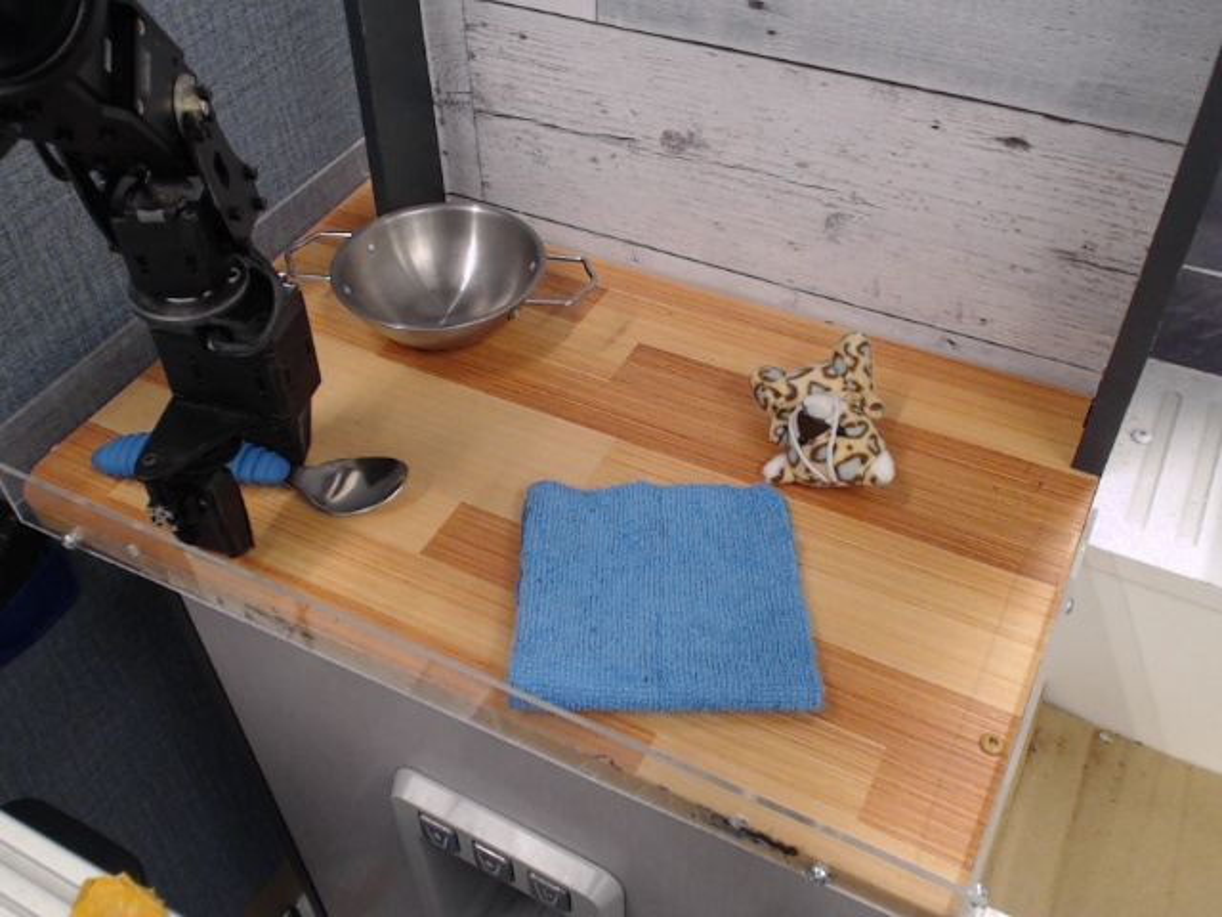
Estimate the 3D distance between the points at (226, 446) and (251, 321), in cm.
7.0
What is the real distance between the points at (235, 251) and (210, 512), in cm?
9.7
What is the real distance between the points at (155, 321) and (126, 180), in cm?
4.6
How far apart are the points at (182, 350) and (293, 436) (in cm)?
9.2
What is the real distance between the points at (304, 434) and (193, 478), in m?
0.076
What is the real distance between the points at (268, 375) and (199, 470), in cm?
4.7
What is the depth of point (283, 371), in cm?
40.3
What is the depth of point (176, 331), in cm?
39.5
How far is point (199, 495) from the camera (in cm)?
41.5
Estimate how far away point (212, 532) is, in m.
0.447
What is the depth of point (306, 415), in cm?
48.1
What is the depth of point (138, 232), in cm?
36.8
